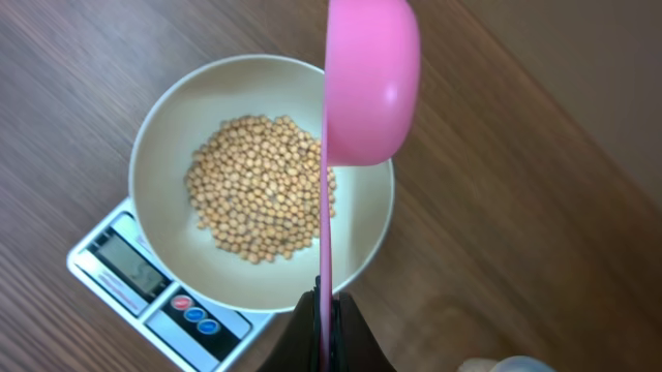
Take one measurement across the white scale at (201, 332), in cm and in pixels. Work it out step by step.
Actual span ≈ 15.3 cm
Edge pixels: (90, 232), (242, 352)
Span in the image = sqrt((242 - 90)^2 + (352 - 232)^2) = 194 px
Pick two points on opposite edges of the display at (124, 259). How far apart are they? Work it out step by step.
Actual span ≈ 5.2 cm
Edge pixels: (106, 243), (155, 286)
Span in the image = sqrt((155 - 106)^2 + (286 - 243)^2) = 65 px
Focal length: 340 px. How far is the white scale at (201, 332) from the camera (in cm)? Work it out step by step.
Distance from the camera = focal length * actual span / span in the image = 340 * 15.3 / 194 = 26.8 cm
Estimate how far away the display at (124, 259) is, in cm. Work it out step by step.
Distance from the camera = focal length * actual span / span in the image = 340 * 5.2 / 65 = 27.2 cm
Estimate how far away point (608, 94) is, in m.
0.439
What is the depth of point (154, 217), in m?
0.209
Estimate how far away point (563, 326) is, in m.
0.372
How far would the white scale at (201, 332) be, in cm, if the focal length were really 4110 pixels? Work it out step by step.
Distance from the camera = focal length * actual span / span in the image = 4110 * 15.3 / 194 = 324.1 cm
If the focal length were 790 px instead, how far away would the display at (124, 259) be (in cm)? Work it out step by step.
Distance from the camera = focal length * actual span / span in the image = 790 * 5.2 / 65 = 63.2 cm
